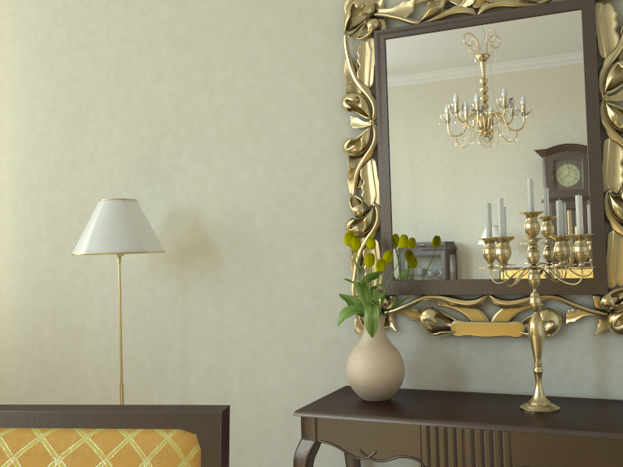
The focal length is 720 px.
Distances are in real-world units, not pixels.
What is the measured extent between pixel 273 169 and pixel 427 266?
80cm

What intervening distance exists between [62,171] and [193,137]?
2.56 ft

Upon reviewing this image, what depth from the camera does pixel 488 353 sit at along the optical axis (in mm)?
2706

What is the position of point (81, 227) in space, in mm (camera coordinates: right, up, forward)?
(-1117, 32, 3512)

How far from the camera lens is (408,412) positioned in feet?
7.78

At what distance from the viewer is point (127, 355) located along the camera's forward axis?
3.39m

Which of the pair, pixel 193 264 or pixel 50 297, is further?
pixel 50 297

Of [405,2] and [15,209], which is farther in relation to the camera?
[15,209]

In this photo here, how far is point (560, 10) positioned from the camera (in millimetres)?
2555

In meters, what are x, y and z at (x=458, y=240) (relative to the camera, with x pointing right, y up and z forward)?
(0.55, -0.03, 2.71)

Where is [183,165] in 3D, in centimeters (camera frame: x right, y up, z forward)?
(-58, 31, 327)

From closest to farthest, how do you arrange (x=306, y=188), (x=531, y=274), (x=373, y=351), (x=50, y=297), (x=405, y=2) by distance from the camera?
(x=531, y=274) < (x=373, y=351) < (x=405, y=2) < (x=306, y=188) < (x=50, y=297)

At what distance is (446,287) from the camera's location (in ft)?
8.91

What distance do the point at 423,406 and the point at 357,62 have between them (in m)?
1.39

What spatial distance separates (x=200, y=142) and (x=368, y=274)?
110 cm

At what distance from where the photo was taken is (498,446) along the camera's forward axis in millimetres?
2169

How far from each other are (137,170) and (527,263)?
1.82 m

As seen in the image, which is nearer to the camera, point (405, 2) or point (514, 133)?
point (514, 133)

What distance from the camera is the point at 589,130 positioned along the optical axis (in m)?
2.51

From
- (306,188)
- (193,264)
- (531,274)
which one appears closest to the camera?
(531,274)

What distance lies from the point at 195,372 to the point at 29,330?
1.00 m

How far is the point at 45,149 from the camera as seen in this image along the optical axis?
3.61m

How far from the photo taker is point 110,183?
3444mm
